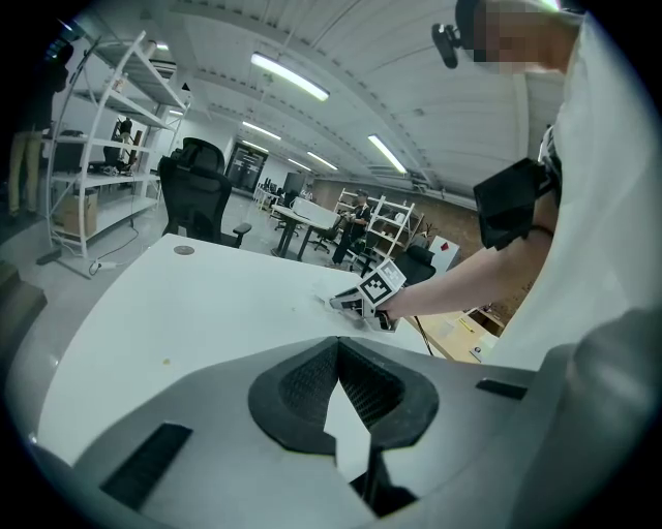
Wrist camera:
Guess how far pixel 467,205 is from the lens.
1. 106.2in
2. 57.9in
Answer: 1
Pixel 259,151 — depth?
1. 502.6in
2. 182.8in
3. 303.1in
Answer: 2
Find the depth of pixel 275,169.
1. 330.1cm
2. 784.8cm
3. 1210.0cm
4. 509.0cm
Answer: 4
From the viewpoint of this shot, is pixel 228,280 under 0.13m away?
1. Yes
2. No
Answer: 2
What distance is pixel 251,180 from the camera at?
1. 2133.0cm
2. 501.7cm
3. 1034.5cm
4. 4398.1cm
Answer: 2
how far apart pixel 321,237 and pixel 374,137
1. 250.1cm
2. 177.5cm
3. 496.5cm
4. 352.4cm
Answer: 1
